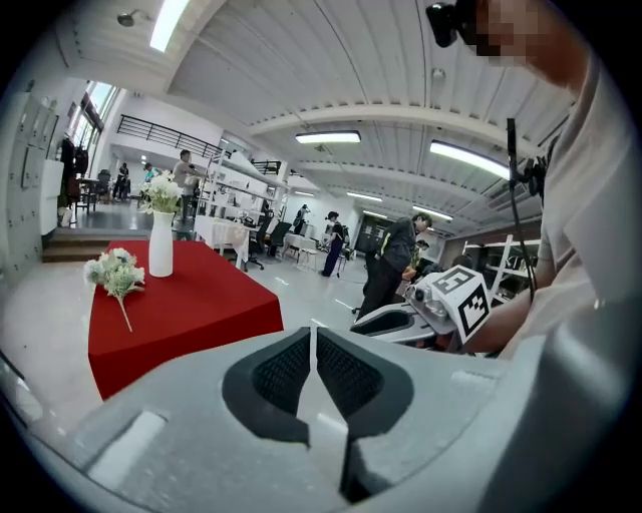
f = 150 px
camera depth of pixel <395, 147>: 224.4 centimeters
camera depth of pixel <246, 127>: 262.6 centimeters
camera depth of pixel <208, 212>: 237.2 centimeters
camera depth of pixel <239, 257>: 232.8 centimeters
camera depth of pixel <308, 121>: 199.1 centimeters
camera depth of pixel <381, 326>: 21.8 centimeters
